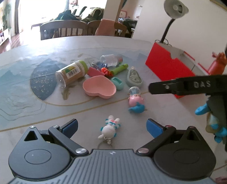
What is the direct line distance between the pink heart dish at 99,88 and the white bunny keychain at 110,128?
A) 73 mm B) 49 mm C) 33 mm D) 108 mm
D)
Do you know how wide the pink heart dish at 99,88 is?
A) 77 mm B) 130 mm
A)
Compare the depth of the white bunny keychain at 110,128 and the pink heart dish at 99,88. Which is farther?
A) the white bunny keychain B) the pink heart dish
B)
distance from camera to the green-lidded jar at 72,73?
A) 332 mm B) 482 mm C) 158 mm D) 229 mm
D)
